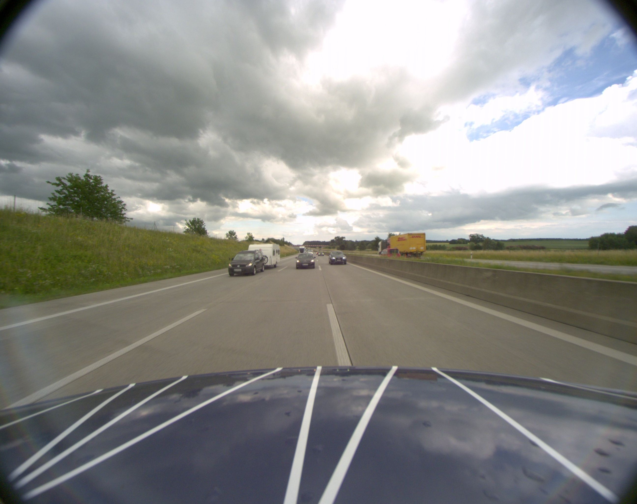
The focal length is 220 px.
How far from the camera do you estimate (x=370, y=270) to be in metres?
18.0

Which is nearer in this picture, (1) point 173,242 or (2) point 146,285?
(2) point 146,285

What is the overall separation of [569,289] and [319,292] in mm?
6726

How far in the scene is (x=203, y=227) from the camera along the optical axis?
53.4m

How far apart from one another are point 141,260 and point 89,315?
587 inches

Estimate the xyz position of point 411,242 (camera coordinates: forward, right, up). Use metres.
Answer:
(30.83, 12.58, 1.72)

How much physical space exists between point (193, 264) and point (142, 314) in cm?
2052

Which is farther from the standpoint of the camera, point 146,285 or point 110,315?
point 146,285

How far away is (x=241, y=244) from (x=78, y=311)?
54.9 meters

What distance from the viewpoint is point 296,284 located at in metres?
11.4

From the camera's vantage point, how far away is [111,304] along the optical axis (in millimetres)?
7955

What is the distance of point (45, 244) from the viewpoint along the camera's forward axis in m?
14.6

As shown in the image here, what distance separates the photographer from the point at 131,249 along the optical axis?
2105 cm

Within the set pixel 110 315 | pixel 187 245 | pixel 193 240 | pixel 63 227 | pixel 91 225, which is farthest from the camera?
pixel 193 240

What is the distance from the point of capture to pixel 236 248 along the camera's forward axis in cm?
5079

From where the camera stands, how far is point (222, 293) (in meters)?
9.51

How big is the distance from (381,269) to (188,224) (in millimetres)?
50332

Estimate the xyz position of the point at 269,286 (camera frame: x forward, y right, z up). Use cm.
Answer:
(1097, -245, -156)

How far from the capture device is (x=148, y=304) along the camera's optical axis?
7.71 meters

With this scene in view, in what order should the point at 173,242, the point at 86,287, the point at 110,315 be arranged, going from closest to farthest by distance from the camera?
the point at 110,315 → the point at 86,287 → the point at 173,242

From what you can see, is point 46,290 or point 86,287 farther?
point 86,287

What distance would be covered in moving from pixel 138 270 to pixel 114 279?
257 cm

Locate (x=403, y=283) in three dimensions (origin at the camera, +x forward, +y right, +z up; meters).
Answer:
(10.70, 3.98, -1.38)
